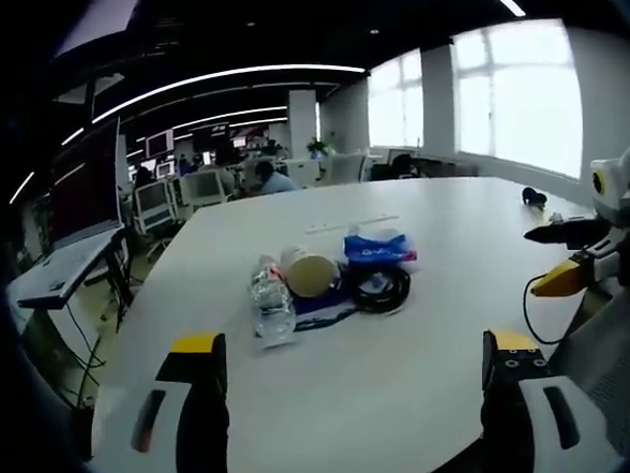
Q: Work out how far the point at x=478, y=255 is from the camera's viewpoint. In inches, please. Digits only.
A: 16.1
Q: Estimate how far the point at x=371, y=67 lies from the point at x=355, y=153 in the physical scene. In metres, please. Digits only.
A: 3.223
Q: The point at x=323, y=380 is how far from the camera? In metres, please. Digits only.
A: 0.216
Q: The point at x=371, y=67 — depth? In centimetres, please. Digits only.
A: 360.5
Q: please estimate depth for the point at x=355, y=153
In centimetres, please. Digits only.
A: 200.1
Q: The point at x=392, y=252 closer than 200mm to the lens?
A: No
